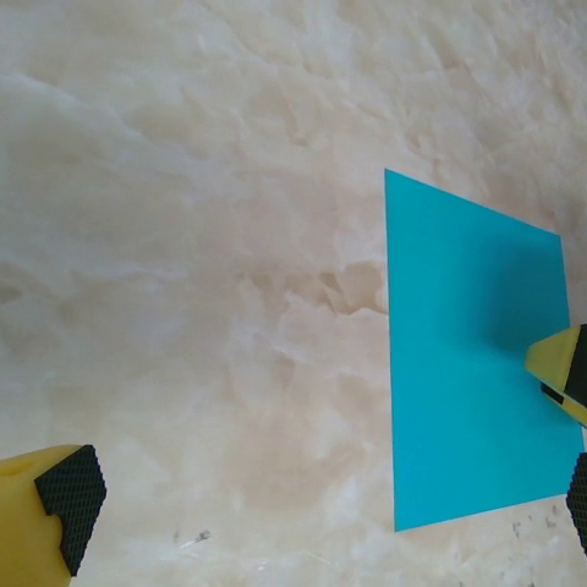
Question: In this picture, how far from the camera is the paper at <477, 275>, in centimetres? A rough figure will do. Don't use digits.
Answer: thirty-one centimetres

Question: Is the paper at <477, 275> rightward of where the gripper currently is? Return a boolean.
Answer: true

